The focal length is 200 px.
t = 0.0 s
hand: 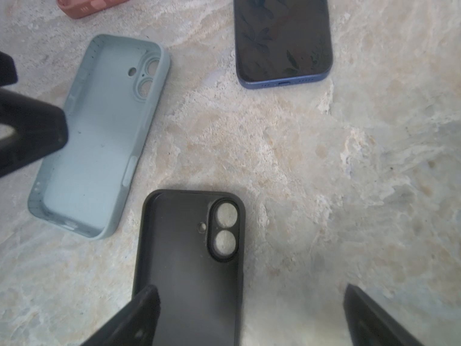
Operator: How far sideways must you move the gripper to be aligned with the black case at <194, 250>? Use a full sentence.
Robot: The horizontal offset in the image from the tool tip to the black case at <194, 250> is 3.9 centimetres to the left.
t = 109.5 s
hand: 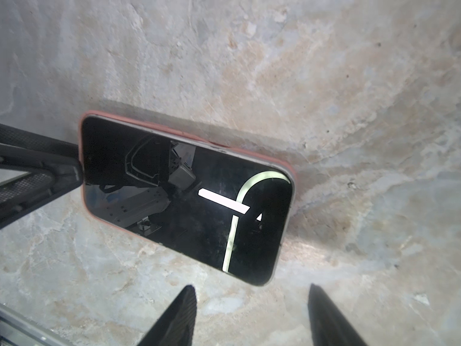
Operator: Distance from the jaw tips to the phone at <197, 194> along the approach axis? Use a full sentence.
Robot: Along the tool axis, the phone at <197, 194> sits beyond the tool tip by 4.9 centimetres.
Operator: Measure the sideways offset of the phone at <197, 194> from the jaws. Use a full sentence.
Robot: I need to move sideways to line up with the phone at <197, 194>, and the move is 3.3 centimetres to the left.
